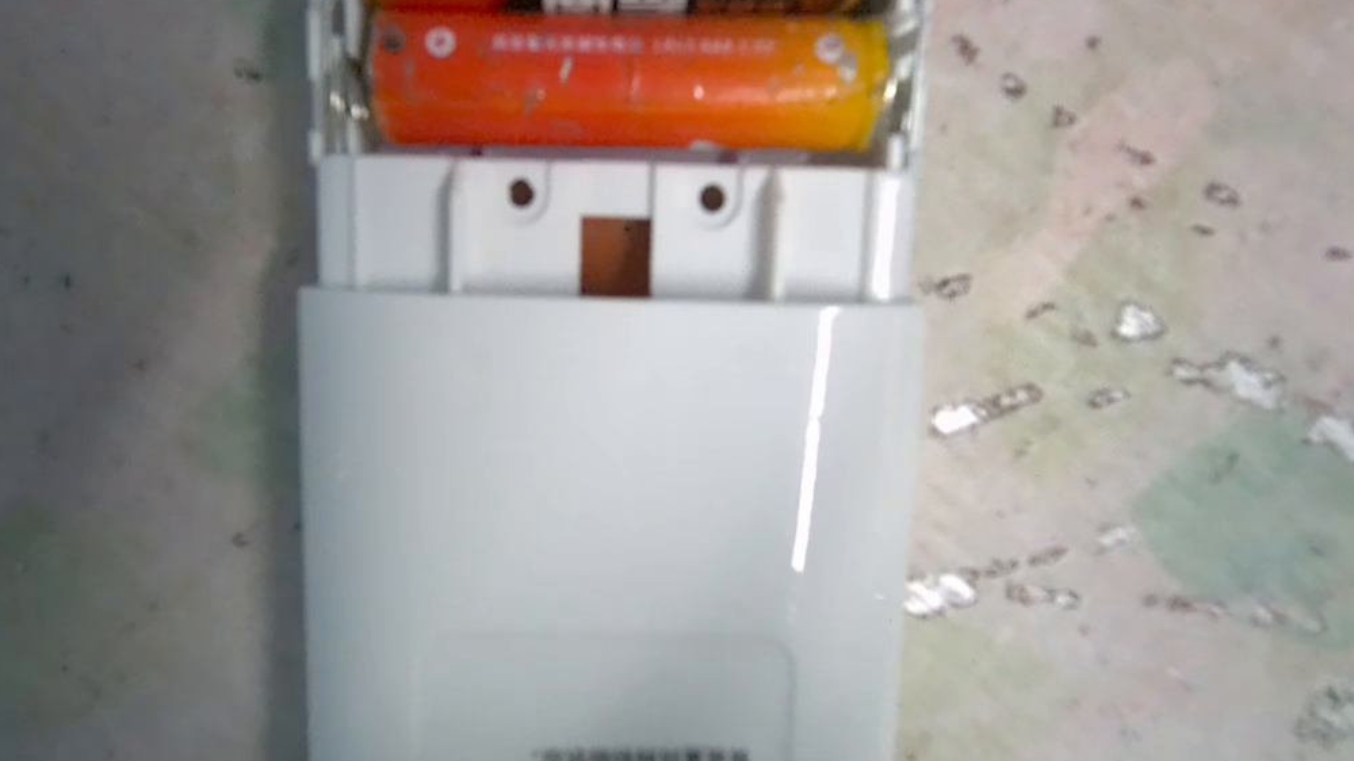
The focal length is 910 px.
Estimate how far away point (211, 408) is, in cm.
9.3
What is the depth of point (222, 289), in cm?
9.1
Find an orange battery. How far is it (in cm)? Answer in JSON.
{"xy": [474, 76], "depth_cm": 7.4}
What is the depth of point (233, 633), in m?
0.096
